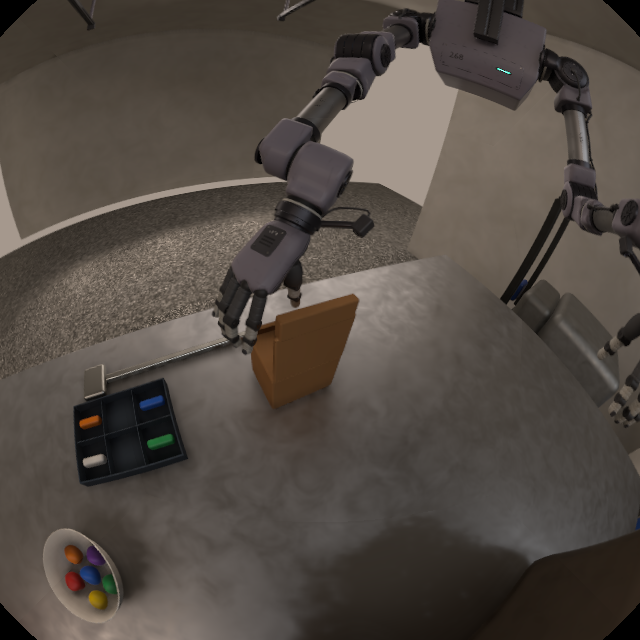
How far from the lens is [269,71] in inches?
110.43

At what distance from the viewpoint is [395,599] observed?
0.216m

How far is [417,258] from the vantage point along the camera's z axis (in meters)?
2.759

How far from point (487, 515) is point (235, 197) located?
404.2cm

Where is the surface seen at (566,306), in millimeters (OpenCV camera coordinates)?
(1135, -62, 798)

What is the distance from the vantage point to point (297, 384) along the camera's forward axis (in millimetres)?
422

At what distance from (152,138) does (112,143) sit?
0.680 metres

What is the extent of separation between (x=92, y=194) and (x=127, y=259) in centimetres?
241.3

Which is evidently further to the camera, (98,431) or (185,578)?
(98,431)

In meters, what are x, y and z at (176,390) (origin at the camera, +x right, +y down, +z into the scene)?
(-0.277, 0.136, 0.432)

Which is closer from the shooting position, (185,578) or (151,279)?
(185,578)

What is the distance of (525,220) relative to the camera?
5.144 feet

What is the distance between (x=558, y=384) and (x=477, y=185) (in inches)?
80.05

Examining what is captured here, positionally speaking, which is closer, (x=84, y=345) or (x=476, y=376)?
(x=476, y=376)

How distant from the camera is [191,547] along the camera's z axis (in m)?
0.244

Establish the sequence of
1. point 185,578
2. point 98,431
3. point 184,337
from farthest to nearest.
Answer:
point 184,337, point 98,431, point 185,578

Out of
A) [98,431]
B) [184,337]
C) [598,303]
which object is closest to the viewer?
[98,431]

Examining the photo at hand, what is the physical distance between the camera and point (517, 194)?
5.064ft

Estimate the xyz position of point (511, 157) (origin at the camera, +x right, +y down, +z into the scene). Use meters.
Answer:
(1.625, -1.379, 1.443)

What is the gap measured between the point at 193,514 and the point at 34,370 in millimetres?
553

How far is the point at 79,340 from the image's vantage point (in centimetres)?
128.1

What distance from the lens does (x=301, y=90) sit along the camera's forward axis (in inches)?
130.38

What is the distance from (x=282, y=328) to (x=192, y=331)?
1.152 feet
